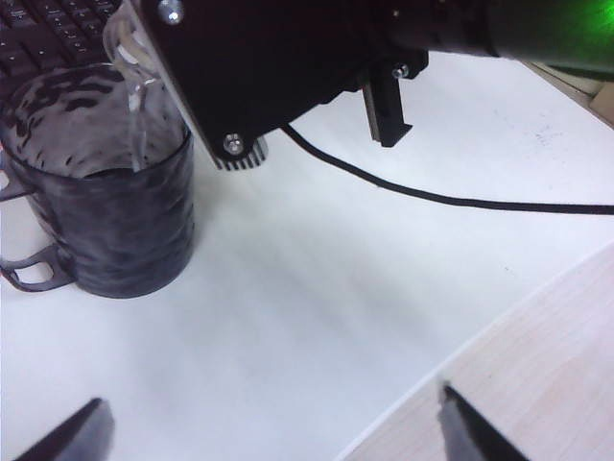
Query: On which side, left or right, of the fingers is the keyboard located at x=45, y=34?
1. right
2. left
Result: 2
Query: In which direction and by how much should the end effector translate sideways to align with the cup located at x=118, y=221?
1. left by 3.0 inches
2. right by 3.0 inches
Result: 1
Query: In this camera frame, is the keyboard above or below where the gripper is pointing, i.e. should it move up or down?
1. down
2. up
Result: 2
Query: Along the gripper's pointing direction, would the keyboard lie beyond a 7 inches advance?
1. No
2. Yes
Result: 2
